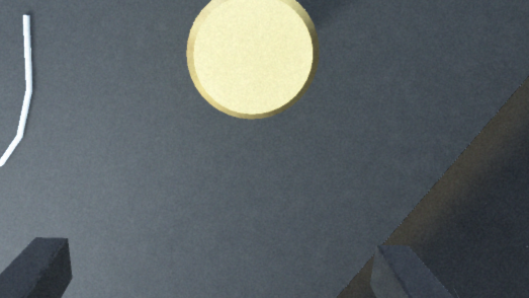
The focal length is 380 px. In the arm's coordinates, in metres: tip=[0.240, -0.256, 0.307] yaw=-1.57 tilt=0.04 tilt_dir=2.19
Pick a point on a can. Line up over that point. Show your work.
Can: at (253, 52)
Where the gripper would land: (234, 93)
Offset right in the image ≈ 0.010 m
Offset up in the image ≈ 0.052 m
Image right, in the arm's axes = (cos(yaw), sin(yaw)) = (cos(-1.57), sin(-1.57)) = (0.001, -1.000)
Image up, in the arm's axes = (-sin(yaw), cos(yaw)) = (1.000, 0.001)
Move = offset right × image right + offset up × image up = 0.010 × (0.001, -1.000) + 0.052 × (1.000, 0.001) = (0.052, -0.010) m
Target = tip + move = (0.240, -0.256) + (0.052, -0.010) = (0.292, -0.266) m
Distance to move = √(0.052² + (-0.010)²) = 0.053 m
Lined up before the move (within 0.02 m)? 0.053 ≥ 0.02, so no
